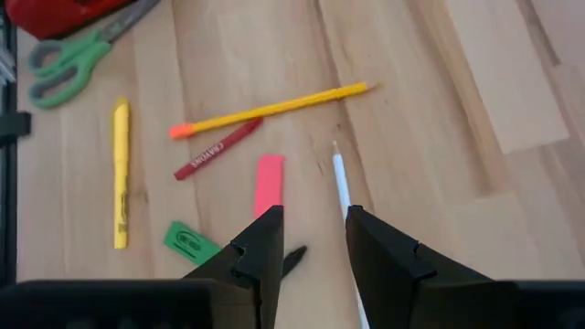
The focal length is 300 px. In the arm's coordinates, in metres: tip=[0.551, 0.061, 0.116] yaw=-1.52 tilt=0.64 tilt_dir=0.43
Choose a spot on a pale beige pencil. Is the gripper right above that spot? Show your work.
Pale beige pencil: pixel (343, 186)
Spot straight below the gripper: (345, 226)
Offset right in the image ≈ 0.000 m
Offset up in the image ≈ 0.028 m
Image right, in the arm's axes = (cos(yaw), sin(yaw)) = (cos(-1.52), sin(-1.52)) = (0.051, -0.999)
Image up, in the arm's axes = (-sin(yaw), cos(yaw)) = (0.999, 0.051)
Move = offset right × image right + offset up × image up = 0.000 × (0.051, -0.999) + 0.028 × (0.999, 0.051) = (0.028, 0.001) m
Goal = tip + move = (0.551, 0.061) + (0.028, 0.001) = (0.579, 0.062) m
Distance to move = √(0.028² + 0.001²) = 0.028 m
Lined up (within 0.02 m)? 0.028 ≥ 0.02, so no
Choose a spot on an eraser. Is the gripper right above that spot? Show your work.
Eraser: pixel (267, 185)
Spot straight below the gripper: (345, 226)
Offset right in the image ≈ -0.058 m
Offset up in the image ≈ 0.031 m
Image right, in the arm's axes = (cos(yaw), sin(yaw)) = (cos(-1.52), sin(-1.52)) = (0.051, -0.999)
Image up, in the arm's axes = (-sin(yaw), cos(yaw)) = (0.999, 0.051)
Move = offset right × image right + offset up × image up = -0.058 × (0.051, -0.999) + 0.031 × (0.999, 0.051) = (0.028, 0.060) m
Goal = tip + move = (0.551, 0.061) + (0.028, 0.060) = (0.579, 0.121) m
Distance to move = √(0.028² + 0.060²) = 0.066 m
Lined up (within 0.02 m)? 0.066 ≥ 0.02, so no
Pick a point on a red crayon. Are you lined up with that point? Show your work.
Red crayon: pixel (211, 155)
Spot straight below the gripper: (345, 226)
Offset right in the image ≈ -0.107 m
Offset up in the image ≈ 0.058 m
Image right, in the arm's axes = (cos(yaw), sin(yaw)) = (cos(-1.52), sin(-1.52)) = (0.051, -0.999)
Image up, in the arm's axes = (-sin(yaw), cos(yaw)) = (0.999, 0.051)
Move = offset right × image right + offset up × image up = -0.107 × (0.051, -0.999) + 0.058 × (0.999, 0.051) = (0.052, 0.110) m
Goal = tip + move = (0.551, 0.061) + (0.052, 0.110) = (0.603, 0.171) m
Distance to move = √(0.052² + 0.110²) = 0.122 m
Lined up (within 0.02 m)? 0.122 ≥ 0.02, so no
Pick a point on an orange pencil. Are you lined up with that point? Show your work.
Orange pencil: pixel (275, 109)
Spot straight below the gripper: (345, 226)
Offset right in the image ≈ -0.050 m
Offset up in the image ≈ 0.093 m
Image right, in the arm's axes = (cos(yaw), sin(yaw)) = (cos(-1.52), sin(-1.52)) = (0.051, -0.999)
Image up, in the arm's axes = (-sin(yaw), cos(yaw)) = (0.999, 0.051)
Move = offset right × image right + offset up × image up = -0.050 × (0.051, -0.999) + 0.093 × (0.999, 0.051) = (0.090, 0.055) m
Goal = tip + move = (0.551, 0.061) + (0.090, 0.055) = (0.641, 0.116) m
Distance to move = √(0.090² + 0.055²) = 0.105 m
Lined up (within 0.02 m)? 0.105 ≥ 0.02, so no
